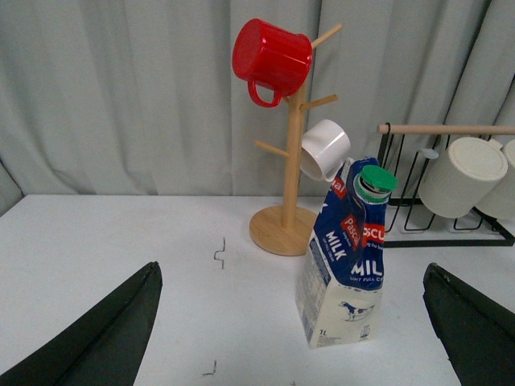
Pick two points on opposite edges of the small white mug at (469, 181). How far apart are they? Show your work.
True size ≈ 7.7 cm
Opposite edges: (443, 155), (484, 196)
Size in pixels = √((484 - 443)² + (196 - 155)²) = 58 px
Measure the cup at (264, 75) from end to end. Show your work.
True size ≈ 8.2 cm
Opposite edges: (255, 102), (281, 29)
Size in pixels = √((281 - 255)² + (102 - 29)²) = 77 px
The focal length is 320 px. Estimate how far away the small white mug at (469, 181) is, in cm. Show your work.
Depth = focal length × true size / size in pixels = 320 × 7.7 / 58 = 42.5 cm
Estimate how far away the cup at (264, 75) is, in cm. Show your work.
Depth = focal length × true size / size in pixels = 320 × 8.2 / 77 = 34.1 cm
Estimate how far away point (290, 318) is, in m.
0.397
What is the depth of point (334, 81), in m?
0.483
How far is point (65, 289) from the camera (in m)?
0.431
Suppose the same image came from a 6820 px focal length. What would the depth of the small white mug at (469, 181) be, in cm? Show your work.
Depth = focal length × true size / size in pixels = 6820 × 7.7 / 58 = 905.4 cm
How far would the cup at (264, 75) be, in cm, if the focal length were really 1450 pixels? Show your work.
Depth = focal length × true size / size in pixels = 1450 × 8.2 / 77 = 154.4 cm
